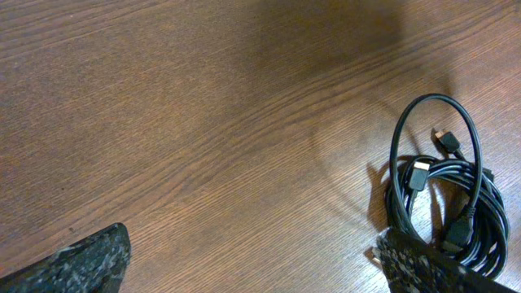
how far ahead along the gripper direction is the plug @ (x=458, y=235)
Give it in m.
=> About 0.127 m
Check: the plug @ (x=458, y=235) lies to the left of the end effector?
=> No
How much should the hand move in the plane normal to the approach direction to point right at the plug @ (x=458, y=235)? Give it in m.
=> Right: 0.199 m / down: 0.124 m
